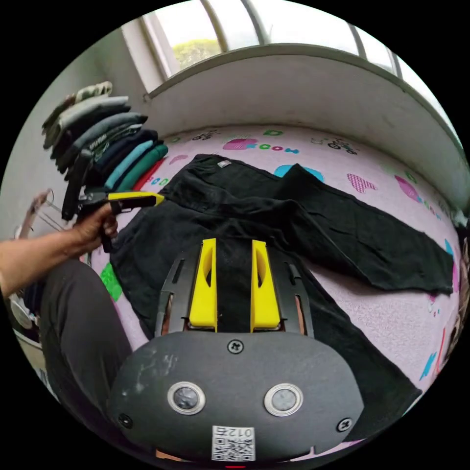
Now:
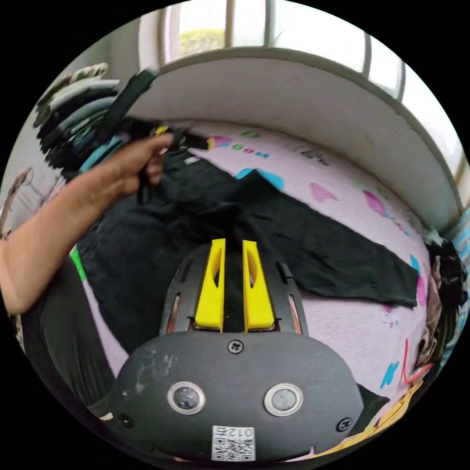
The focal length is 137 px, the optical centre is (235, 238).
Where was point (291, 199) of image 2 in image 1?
[336, 192]
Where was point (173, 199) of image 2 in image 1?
[215, 203]
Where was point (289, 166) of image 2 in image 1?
[323, 159]
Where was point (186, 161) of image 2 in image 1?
[219, 165]
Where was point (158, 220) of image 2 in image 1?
[201, 227]
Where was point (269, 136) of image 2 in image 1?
[293, 132]
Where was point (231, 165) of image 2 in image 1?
[264, 164]
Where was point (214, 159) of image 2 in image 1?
[247, 161]
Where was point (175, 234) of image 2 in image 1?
[224, 240]
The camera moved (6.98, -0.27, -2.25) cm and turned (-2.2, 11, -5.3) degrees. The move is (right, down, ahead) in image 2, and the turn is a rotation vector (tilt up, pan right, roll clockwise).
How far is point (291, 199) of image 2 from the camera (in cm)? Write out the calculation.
Same point in image 1: (336, 192)
Lens distortion: too large to triangulate
Depth: about 41.6 cm
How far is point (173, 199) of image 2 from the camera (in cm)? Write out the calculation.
Same point in image 1: (215, 203)
Lens distortion: too large to triangulate
Depth: about 40.0 cm
